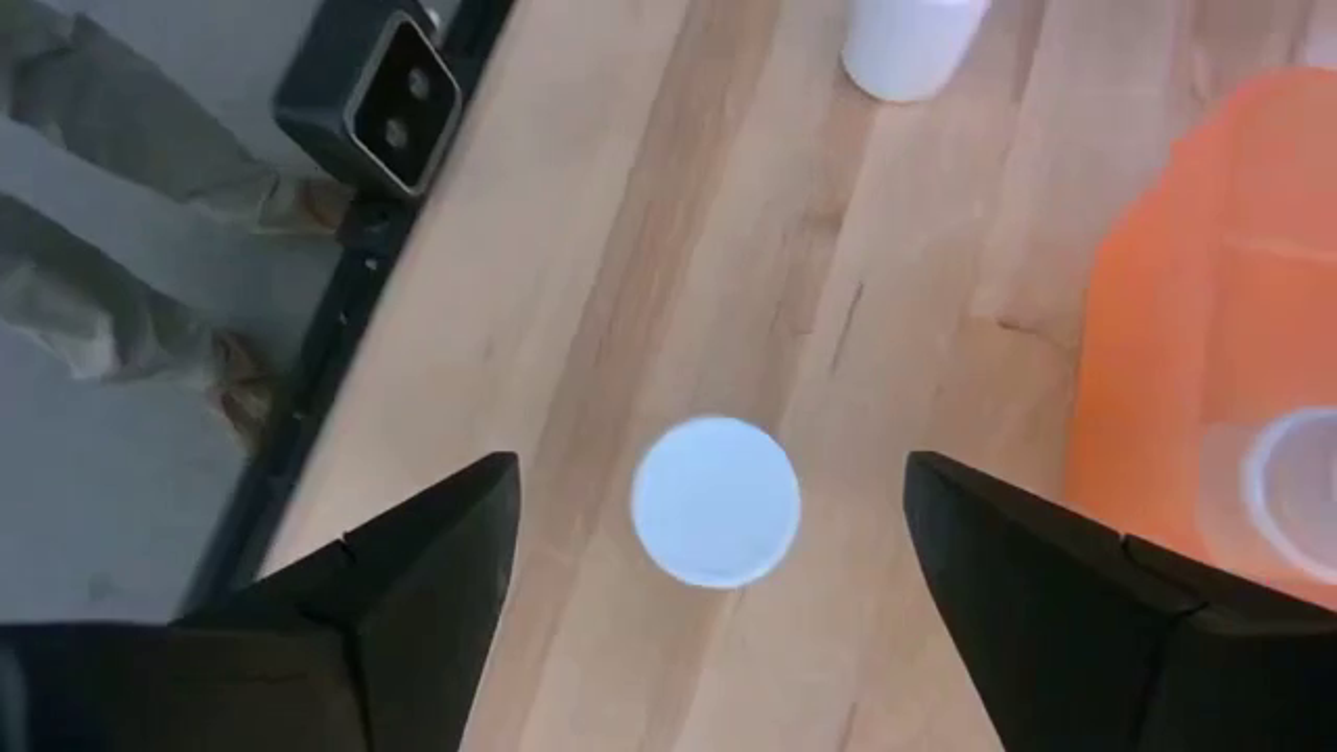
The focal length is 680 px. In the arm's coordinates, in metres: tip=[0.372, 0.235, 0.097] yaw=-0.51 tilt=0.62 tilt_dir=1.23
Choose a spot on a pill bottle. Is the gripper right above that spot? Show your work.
Pill bottle: at (713, 502)
Where the gripper would land: (734, 504)
Gap right in the image ≈ -0.004 m
Gap up in the image ≈ 0.000 m
Image right, in the arm's axes = (cos(yaw), sin(yaw)) = (cos(-0.51), sin(-0.51)) = (0.873, -0.488)
Image up, in the arm's axes = (-sin(yaw), cos(yaw)) = (0.488, 0.873)
Move = gap right × image right + gap up × image up = -0.004 × (0.873, -0.488) + 0.000 × (0.488, 0.873) = (-0.003, 0.002) m
Target = tip + move = (0.372, 0.235) + (-0.003, 0.002) = (0.369, 0.237) m
Length of the move = √((-0.003)² + 0.002²) = 0.004 m
Lined up (within 0.02 m)? 0.004 < 0.02, so yes
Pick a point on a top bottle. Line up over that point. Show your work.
Top bottle: at (907, 49)
Where the gripper would land: (734, 504)
Gap right in the image ≈ 0.056 m
Gap up in the image ≈ 0.142 m
Image right, in the arm's axes = (cos(yaw), sin(yaw)) = (cos(-0.51), sin(-0.51)) = (0.873, -0.488)
Image up, in the arm's axes = (-sin(yaw), cos(yaw)) = (0.488, 0.873)
Move = gap right × image right + gap up × image up = 0.056 × (0.873, -0.488) + 0.142 × (0.488, 0.873) = (0.118, 0.097) m
Target = tip + move = (0.372, 0.235) + (0.118, 0.097) = (0.490, 0.332) m
Length of the move = √(0.118² + 0.097²) = 0.153 m
Lined up already (within 0.02 m)? 0.153 ≥ 0.02, so no
